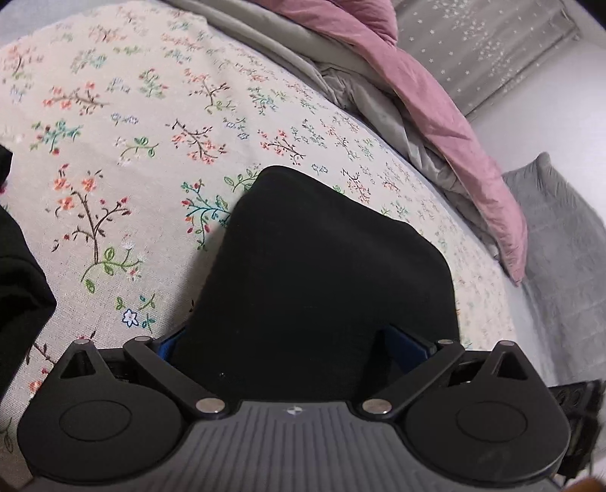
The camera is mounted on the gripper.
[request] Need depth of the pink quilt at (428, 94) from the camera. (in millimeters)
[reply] Around 496 mm
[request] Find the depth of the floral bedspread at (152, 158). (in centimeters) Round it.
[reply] Around 16 cm
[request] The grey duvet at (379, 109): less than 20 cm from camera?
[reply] No
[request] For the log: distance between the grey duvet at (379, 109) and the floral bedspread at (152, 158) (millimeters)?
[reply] Around 480 mm
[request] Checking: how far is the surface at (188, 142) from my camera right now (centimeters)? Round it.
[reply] Around 19 cm
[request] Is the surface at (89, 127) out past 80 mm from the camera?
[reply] Yes
